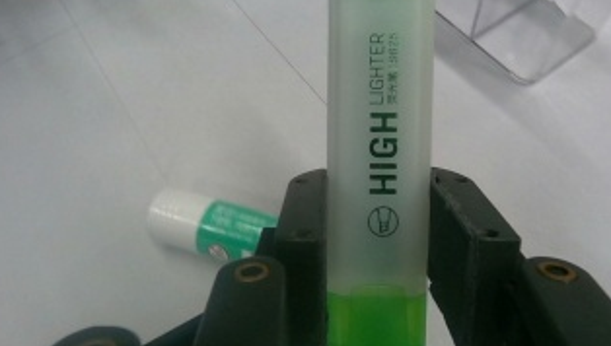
Any idea how far pixel (606, 47) is from pixel (131, 255)?
a: 19 inches
b: 11 inches
b
In this image, is pixel (131, 255) over 16 inches away from the camera?
a: No
b: Yes
a
Pixel (606, 47) or pixel (415, 218), farther from camera?
a: pixel (606, 47)
b: pixel (415, 218)
a
What's the depth of pixel (179, 226) in this frame?
a: 13 inches
b: 2 inches
c: 7 inches
d: 4 inches
c
depth of pixel (323, 94)
a: 18 inches
b: 9 inches
c: 13 inches
b
Tell me the distance from the viewpoint to pixel (96, 162).
a: 20 inches
b: 9 inches
b
